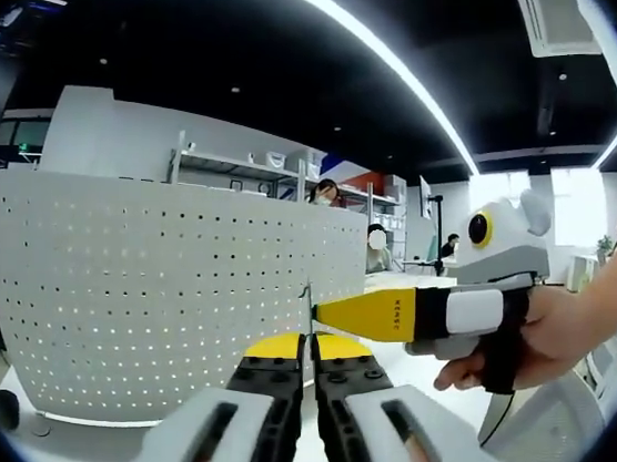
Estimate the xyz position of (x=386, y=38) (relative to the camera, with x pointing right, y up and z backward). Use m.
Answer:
(0.752, 1.803, -1.557)

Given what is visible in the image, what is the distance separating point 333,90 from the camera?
2423 millimetres

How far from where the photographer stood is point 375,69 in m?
2.023

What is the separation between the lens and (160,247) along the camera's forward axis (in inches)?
9.91

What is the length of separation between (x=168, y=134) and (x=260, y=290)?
2800 millimetres

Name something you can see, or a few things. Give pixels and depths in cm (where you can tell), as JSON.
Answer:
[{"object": "white pegboard", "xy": [169, 296], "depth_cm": 25.8}, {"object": "hook", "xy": [310, 305]}]

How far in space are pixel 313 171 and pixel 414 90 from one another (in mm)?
1692

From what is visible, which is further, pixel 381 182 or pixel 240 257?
pixel 381 182

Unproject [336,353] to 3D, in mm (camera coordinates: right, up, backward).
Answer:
(11, -48, -82)

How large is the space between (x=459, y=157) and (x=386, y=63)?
3.495 metres

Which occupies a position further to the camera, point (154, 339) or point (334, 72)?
point (334, 72)

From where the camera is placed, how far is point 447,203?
5055 mm

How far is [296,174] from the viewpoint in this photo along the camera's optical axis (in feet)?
9.266

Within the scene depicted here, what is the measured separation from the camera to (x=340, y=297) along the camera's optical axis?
18.72 inches

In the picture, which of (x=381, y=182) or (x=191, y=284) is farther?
(x=381, y=182)

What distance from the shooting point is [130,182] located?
22.1cm

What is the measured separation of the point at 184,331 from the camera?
10.57 inches

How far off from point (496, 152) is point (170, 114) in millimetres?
5794
